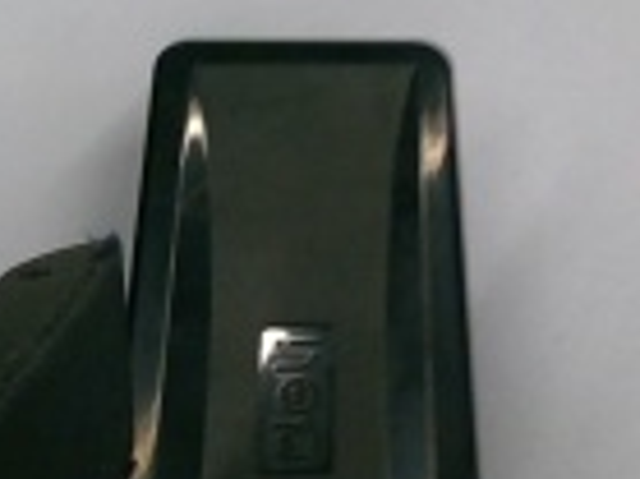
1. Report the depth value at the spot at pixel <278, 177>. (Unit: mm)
159
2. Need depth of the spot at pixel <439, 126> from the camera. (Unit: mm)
163
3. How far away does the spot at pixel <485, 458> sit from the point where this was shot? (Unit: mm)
167
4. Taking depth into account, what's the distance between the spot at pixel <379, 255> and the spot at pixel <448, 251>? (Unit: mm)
11
